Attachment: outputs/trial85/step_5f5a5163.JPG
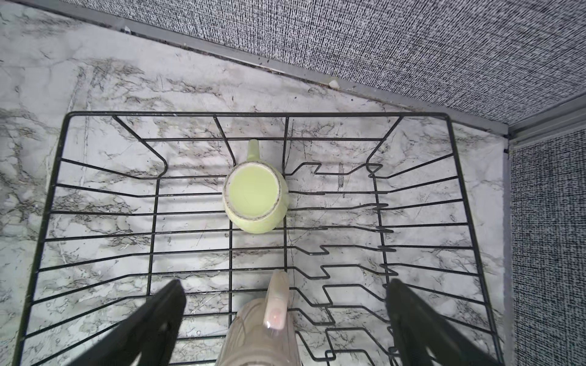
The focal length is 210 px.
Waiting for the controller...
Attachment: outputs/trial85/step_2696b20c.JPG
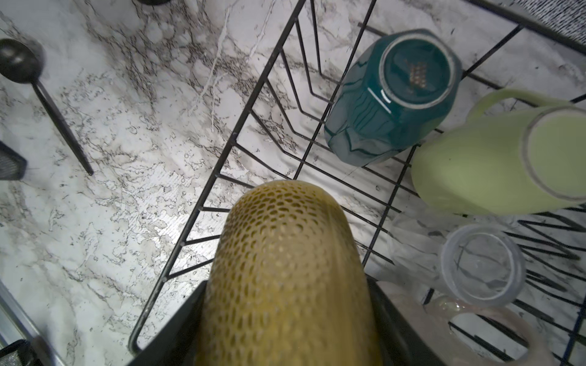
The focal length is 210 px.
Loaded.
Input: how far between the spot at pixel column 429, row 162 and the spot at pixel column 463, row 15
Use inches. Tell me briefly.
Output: roughly 8.7 in
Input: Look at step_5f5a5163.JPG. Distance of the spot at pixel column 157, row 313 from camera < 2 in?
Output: No.
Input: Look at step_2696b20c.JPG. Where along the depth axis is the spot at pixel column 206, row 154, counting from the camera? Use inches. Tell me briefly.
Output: Roughly 10.8 in from the viewpoint.
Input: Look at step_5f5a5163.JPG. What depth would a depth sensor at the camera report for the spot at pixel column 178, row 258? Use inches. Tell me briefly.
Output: 12.0 in, roughly.
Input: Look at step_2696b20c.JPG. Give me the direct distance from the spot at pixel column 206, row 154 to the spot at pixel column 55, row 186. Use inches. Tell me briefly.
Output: That's roughly 8.4 in.
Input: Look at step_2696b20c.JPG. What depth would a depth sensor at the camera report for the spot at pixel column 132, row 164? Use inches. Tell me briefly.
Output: Maybe 10.9 in.
